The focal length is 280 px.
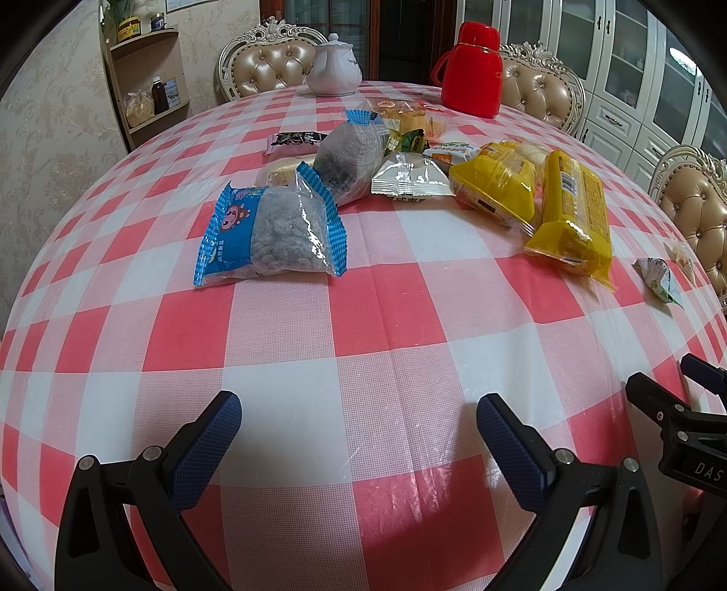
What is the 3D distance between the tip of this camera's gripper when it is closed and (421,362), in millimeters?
34

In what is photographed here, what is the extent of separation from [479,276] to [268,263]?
0.435 ft

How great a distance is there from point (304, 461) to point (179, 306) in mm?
125

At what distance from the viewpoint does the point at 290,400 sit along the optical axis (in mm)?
124

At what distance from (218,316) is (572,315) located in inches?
9.09

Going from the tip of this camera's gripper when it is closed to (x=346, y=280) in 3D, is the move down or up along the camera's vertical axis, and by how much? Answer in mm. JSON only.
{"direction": "up", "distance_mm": 55}

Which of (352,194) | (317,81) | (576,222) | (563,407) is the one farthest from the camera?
(317,81)

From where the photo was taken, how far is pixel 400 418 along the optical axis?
4.70 inches

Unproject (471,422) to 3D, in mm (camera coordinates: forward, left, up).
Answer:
(116, -53, -50)

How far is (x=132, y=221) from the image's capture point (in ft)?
0.743

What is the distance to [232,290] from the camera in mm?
164

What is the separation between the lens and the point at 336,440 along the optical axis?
0.372 ft

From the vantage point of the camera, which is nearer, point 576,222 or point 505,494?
point 505,494

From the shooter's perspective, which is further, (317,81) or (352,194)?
(317,81)

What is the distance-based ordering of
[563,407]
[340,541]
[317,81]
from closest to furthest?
1. [340,541]
2. [563,407]
3. [317,81]

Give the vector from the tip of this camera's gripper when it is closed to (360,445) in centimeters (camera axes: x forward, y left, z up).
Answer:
(-1.8, -0.1, -2.2)

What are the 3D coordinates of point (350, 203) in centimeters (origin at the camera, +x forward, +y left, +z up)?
(21.9, 0.7, 9.1)

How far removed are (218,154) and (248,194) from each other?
25.8cm

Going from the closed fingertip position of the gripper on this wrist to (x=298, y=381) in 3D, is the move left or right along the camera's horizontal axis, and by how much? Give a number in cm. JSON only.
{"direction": "left", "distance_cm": 2.9}

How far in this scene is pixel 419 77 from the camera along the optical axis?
173.4 cm

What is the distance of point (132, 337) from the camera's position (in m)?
0.140

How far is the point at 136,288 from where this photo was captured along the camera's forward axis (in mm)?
166

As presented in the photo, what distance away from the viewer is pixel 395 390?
0.128 metres

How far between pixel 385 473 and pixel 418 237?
155 millimetres

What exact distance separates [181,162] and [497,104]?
0.669 meters

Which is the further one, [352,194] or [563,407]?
[352,194]

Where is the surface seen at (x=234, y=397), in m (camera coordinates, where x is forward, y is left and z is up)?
(0.105, 0.052, -0.035)
